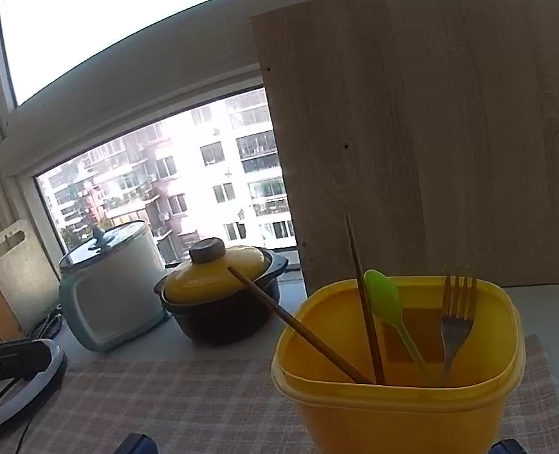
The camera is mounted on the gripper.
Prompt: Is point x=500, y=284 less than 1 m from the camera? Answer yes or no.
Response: yes

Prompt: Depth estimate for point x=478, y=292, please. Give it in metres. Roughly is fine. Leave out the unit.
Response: 0.24

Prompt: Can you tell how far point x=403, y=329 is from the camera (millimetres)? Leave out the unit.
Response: 263

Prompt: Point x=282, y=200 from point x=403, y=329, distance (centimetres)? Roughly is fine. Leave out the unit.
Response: 43

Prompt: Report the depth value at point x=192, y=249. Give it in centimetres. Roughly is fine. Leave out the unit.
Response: 52

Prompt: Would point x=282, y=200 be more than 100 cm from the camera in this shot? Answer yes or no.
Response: no

